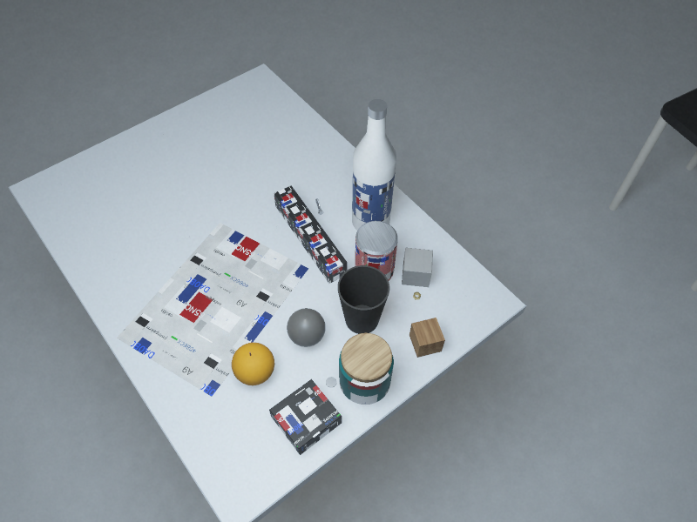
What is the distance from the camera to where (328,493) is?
1653 mm

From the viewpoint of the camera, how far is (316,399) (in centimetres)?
99.7

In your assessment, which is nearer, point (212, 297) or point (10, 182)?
point (212, 297)

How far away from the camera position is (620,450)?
1.72 metres

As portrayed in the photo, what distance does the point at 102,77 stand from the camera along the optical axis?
8.391 ft

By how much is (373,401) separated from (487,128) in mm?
1658

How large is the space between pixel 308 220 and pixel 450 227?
1.05 m

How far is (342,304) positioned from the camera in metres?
1.02

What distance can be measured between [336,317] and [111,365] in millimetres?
1026

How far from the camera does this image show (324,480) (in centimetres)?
167.1

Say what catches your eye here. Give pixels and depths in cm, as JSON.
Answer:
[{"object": "ball", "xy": [306, 327], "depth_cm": 103.6}, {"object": "bottle", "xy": [373, 170], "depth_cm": 106.3}, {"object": "can", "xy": [376, 246], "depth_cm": 107.1}, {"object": "jar", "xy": [365, 368], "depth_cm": 95.2}]

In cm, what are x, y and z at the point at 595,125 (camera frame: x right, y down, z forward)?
(96.2, -52.7, 242.2)

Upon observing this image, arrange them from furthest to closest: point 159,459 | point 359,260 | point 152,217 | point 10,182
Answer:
1. point 10,182
2. point 159,459
3. point 152,217
4. point 359,260

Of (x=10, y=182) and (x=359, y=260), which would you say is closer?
(x=359, y=260)

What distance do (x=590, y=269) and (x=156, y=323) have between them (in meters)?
1.48

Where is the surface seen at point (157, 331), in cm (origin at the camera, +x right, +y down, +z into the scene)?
(-33.8, 12.6, 110.0)

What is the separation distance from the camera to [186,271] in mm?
1171

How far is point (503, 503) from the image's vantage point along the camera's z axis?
1.64 meters
